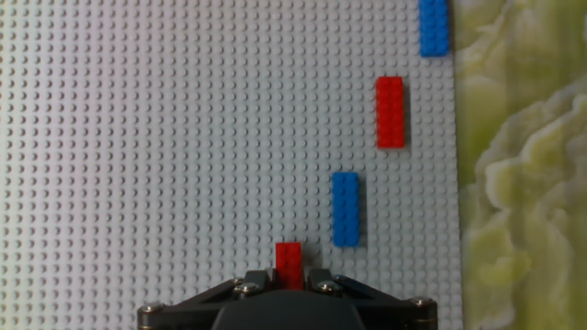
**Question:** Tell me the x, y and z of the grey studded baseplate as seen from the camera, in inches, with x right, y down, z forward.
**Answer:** [-2.8, -1.5, 10.8]

